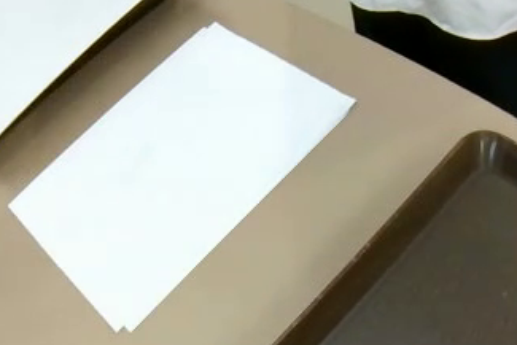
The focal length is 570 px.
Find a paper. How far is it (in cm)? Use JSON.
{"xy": [169, 170], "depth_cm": 54.4}
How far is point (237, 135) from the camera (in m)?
0.544
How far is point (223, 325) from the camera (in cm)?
46.3
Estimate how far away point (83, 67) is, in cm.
64.4
